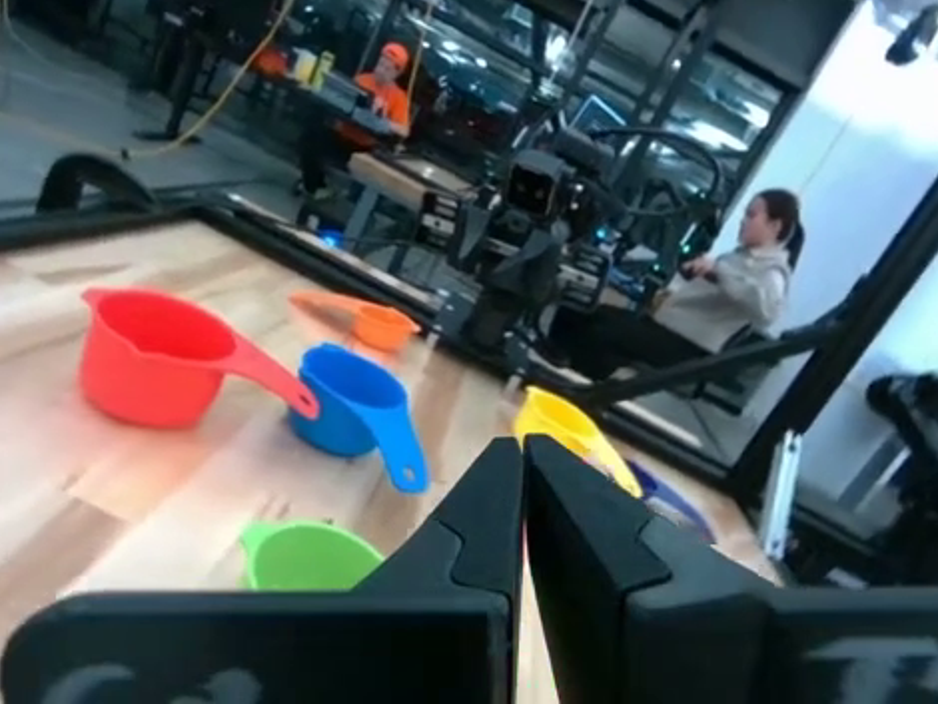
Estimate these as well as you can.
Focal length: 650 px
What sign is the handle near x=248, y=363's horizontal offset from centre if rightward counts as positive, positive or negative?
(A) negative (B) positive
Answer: A
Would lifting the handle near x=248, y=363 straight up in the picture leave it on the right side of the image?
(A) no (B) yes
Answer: A
